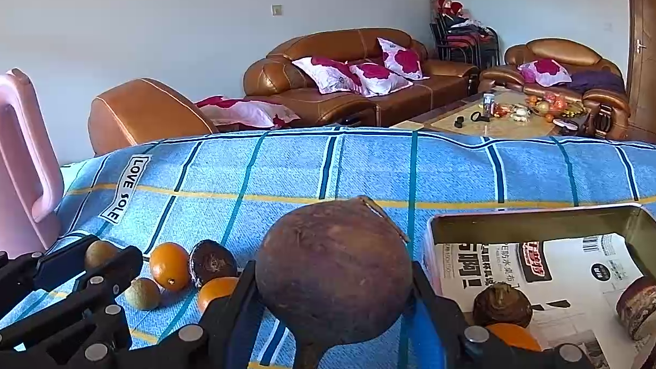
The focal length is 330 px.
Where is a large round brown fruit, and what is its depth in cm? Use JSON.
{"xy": [333, 263], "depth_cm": 8.7}
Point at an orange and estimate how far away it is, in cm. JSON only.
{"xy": [168, 260], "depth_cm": 22.6}
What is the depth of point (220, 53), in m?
2.230
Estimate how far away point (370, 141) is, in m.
0.313
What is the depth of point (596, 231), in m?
0.210
